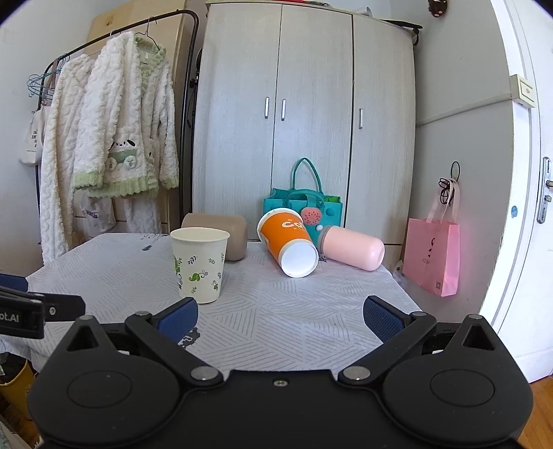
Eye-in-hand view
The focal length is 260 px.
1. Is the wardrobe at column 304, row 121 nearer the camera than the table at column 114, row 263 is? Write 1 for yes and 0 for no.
0
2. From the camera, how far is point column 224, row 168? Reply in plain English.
I'd estimate 107.9 cm.
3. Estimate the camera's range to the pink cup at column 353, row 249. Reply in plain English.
Around 42.8 cm.
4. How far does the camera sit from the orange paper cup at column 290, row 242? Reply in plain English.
37.6 cm.
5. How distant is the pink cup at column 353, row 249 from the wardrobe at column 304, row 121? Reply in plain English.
It's about 81.6 cm.
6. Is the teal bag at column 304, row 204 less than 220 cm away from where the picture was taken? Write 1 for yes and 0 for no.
1
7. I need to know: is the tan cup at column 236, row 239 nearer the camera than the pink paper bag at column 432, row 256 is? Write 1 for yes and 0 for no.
1
